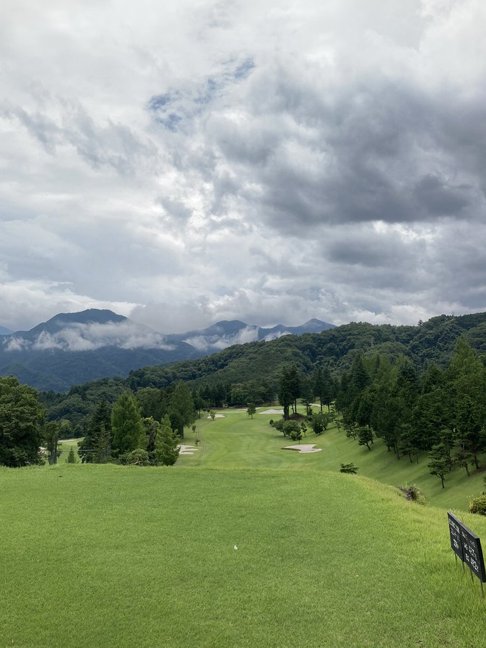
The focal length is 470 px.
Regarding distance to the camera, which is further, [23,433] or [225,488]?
[23,433]

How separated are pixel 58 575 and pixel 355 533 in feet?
27.5

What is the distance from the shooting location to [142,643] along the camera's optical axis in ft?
30.1

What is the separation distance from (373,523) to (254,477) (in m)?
8.02

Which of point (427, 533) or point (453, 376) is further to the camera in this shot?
point (453, 376)

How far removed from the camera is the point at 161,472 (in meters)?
23.9

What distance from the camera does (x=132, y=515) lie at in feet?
55.1

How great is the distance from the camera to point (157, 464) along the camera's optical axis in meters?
56.2

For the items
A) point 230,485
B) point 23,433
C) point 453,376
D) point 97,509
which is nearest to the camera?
point 97,509

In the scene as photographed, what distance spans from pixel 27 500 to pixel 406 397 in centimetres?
5290

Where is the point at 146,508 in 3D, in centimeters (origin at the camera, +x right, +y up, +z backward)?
(-354, -677, -1765)

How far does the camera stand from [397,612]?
10.0 m

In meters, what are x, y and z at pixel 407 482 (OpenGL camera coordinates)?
(16.36, -15.78, -48.32)

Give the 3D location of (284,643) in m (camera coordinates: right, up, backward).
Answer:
(0.76, -5.96, -9.17)

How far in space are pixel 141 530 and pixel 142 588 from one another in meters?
4.05

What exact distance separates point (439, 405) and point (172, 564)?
45261mm

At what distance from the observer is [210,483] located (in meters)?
21.4

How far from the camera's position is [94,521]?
16.0 metres

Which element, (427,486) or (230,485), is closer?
(230,485)

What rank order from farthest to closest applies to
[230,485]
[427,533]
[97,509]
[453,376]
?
[453,376], [230,485], [97,509], [427,533]

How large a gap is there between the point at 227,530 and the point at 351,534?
3.77 meters

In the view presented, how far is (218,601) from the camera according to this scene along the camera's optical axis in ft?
34.8

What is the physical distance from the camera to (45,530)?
590 inches
